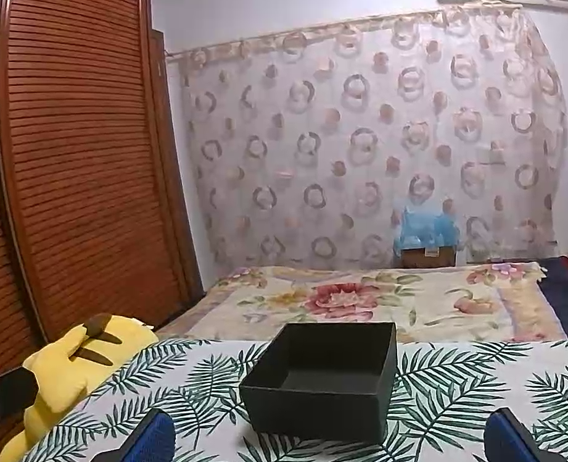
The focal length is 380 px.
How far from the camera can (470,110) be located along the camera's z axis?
1900 millimetres

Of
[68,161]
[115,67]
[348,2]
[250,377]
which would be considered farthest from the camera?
[348,2]

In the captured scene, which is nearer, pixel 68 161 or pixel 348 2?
pixel 68 161

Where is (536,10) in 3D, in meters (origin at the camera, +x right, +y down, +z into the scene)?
(1.390, -1.421, 1.615)

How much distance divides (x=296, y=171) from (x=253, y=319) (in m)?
1.235

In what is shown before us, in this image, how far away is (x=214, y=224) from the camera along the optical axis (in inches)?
99.53

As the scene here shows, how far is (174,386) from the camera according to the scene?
438 mm

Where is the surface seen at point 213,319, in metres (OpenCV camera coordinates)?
(-0.238, 0.287, 1.229)

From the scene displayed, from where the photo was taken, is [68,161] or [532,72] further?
[532,72]

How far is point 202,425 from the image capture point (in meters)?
0.352

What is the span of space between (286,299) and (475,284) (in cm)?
70.7

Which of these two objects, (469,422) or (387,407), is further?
(387,407)

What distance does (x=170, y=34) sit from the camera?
7.771ft

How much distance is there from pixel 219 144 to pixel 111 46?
1.238 m

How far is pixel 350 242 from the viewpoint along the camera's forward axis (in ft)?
7.483

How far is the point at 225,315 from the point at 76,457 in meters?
0.946

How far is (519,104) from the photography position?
1.777 meters

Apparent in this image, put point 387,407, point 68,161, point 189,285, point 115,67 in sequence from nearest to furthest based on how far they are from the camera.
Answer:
point 387,407
point 68,161
point 115,67
point 189,285

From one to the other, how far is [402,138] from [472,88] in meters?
0.514

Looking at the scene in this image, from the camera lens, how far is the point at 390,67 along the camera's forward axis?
78.87 inches

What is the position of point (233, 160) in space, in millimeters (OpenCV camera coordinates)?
(-325, -452, 2392)

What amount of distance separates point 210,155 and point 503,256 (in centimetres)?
191.7

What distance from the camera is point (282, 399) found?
302 millimetres
